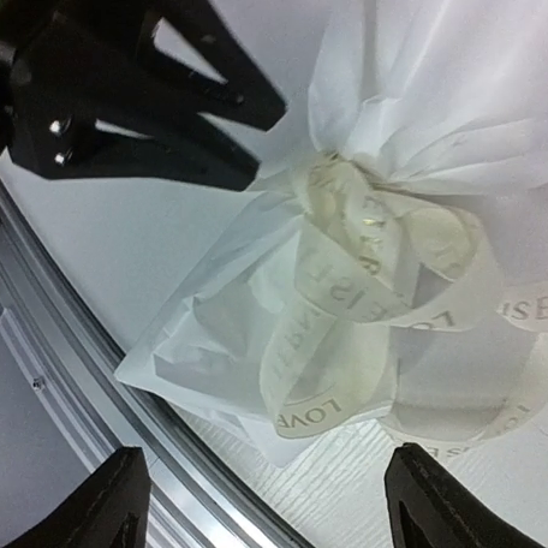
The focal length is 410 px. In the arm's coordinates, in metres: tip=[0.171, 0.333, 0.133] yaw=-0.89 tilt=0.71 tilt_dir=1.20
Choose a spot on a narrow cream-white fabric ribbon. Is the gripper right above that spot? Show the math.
Narrow cream-white fabric ribbon: at (369, 238)
Where the gripper would land: (352, 398)
Offset right in the picture ≈ 0.013 m
Offset up in the picture ≈ 0.067 m
Picture right, in the arm's axes = (cos(yaw), sin(yaw)) = (cos(-0.89), sin(-0.89)) = (0.629, -0.777)
Picture up, in the arm's axes = (-sin(yaw), cos(yaw)) = (0.777, 0.629)
Move = offset right × picture right + offset up × picture up = 0.013 × (0.629, -0.777) + 0.067 × (0.777, 0.629) = (0.060, 0.032) m
Target = tip + move = (0.171, 0.333) + (0.060, 0.032) = (0.231, 0.365) m
Distance to move = √(0.060² + 0.032²) = 0.068 m
Lined up (within 0.02 m)? 0.068 ≥ 0.02, so no
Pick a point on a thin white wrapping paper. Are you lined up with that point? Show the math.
Thin white wrapping paper: at (463, 84)
Where the gripper would land: (352, 398)
Offset right in the picture ≈ 0.058 m
Offset up in the picture ≈ 0.126 m
Picture right, in the arm's axes = (cos(yaw), sin(yaw)) = (cos(-0.89), sin(-0.89)) = (0.629, -0.777)
Picture up, in the arm's axes = (-sin(yaw), cos(yaw)) = (0.777, 0.629)
Move = offset right × picture right + offset up × picture up = 0.058 × (0.629, -0.777) + 0.126 × (0.777, 0.629) = (0.134, 0.034) m
Target = tip + move = (0.171, 0.333) + (0.134, 0.034) = (0.305, 0.367) m
Distance to move = √(0.134² + 0.034²) = 0.138 m
Lined up (within 0.02 m)? 0.138 ≥ 0.02, so no
